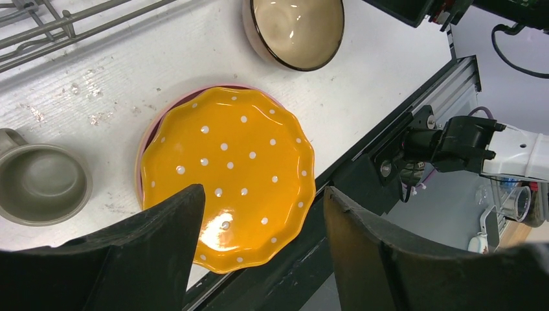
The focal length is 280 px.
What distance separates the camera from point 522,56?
57.6 centimetres

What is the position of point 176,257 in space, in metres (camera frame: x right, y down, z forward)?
(-0.037, 0.038, 0.108)

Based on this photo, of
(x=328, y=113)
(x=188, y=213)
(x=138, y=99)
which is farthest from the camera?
(x=328, y=113)

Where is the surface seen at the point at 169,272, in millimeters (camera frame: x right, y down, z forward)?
(-38, 41, 101)

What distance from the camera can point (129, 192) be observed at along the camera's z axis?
0.30 metres

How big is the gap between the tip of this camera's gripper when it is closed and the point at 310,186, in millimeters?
201

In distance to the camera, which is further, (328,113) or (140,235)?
(328,113)

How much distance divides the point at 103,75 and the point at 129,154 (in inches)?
3.24

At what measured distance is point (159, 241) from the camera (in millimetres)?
92

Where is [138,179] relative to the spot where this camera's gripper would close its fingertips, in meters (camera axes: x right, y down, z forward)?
(-0.121, 0.003, 0.113)

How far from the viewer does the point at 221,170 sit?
30.4 centimetres

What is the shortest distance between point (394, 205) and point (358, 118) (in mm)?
204

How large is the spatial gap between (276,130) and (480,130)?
31.4 cm

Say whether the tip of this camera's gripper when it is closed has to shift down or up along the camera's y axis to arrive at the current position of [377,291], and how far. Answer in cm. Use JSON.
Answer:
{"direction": "down", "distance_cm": 1.7}

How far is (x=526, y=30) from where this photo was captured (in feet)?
1.80

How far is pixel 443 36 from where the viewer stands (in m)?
0.58

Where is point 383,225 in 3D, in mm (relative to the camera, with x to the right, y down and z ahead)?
(36, 21, 90)

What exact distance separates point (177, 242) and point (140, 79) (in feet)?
0.79

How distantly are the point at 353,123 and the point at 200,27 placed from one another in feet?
0.92

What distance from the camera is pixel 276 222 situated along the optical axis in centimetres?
33.6

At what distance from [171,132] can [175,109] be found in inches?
0.90

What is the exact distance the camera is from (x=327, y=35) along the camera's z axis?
1.170 feet

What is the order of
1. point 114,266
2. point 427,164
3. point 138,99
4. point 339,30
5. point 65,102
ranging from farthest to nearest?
point 427,164 → point 339,30 → point 138,99 → point 65,102 → point 114,266

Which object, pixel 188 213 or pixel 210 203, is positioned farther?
pixel 210 203

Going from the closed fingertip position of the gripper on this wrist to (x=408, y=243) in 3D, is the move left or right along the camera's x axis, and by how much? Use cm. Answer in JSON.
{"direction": "right", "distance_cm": 4.0}

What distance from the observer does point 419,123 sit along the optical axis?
1.816 feet

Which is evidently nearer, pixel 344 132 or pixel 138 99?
pixel 138 99
